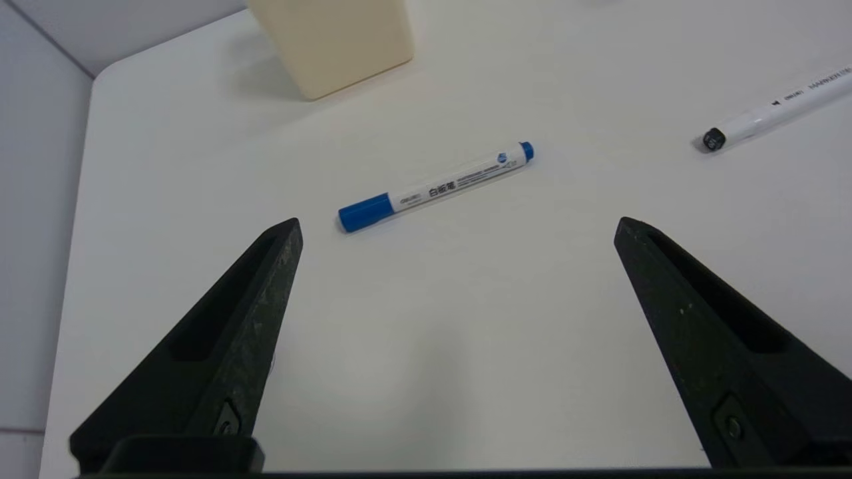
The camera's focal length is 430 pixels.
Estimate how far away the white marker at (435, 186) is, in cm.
30.3
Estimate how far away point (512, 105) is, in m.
0.341
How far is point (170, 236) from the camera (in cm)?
35.0
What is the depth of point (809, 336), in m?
0.223
